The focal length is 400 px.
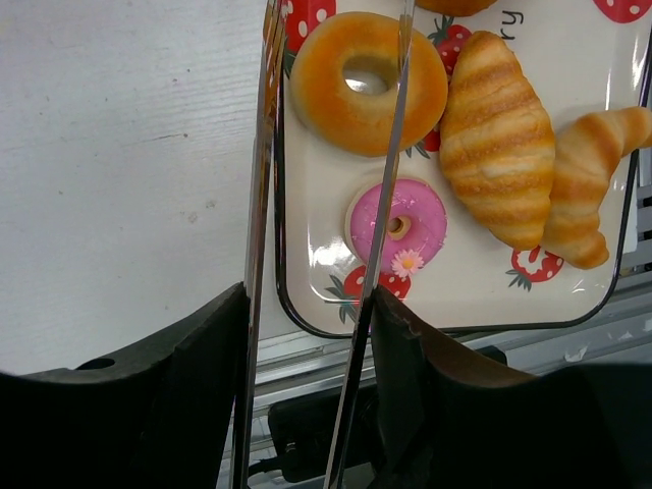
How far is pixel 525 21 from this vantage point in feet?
0.903

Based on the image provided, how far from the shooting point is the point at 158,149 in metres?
0.264

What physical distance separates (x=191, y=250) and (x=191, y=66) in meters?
0.122

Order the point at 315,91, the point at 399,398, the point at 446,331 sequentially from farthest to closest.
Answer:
the point at 446,331 → the point at 315,91 → the point at 399,398

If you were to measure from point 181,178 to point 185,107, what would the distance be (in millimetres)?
47

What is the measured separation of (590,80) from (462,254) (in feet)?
0.515

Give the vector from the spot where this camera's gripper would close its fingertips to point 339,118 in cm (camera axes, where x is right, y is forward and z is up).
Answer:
(1.4, 8.9, 9.5)

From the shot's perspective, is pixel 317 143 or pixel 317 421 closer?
pixel 317 143

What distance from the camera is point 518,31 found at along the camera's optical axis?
27.6 cm

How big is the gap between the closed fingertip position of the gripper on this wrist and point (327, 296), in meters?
0.147

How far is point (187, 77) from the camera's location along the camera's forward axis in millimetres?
258

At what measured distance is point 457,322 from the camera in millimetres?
307

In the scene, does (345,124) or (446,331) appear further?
(446,331)

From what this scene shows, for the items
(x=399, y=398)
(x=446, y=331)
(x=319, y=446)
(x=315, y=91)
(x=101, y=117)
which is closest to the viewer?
(x=399, y=398)

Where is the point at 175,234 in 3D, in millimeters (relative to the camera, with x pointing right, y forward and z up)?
(-105, 277, 11)

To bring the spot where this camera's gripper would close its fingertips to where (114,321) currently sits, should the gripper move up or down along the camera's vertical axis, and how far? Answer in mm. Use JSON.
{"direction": "down", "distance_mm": 34}

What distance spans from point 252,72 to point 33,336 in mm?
239

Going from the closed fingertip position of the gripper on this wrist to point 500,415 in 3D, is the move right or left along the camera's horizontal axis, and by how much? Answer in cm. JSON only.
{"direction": "right", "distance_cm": 2.7}

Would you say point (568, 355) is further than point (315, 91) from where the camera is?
Yes

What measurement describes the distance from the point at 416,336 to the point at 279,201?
186mm

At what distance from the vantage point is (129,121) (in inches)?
10.17

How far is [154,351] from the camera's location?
8.4 centimetres

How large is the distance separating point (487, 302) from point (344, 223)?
13.1 centimetres

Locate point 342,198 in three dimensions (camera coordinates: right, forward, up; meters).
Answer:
(0.012, 0.283, 0.037)

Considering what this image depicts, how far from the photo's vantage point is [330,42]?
0.229 m

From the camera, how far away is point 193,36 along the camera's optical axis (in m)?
0.253

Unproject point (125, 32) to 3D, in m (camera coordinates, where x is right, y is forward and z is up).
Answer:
(-0.126, 0.247, 0.137)
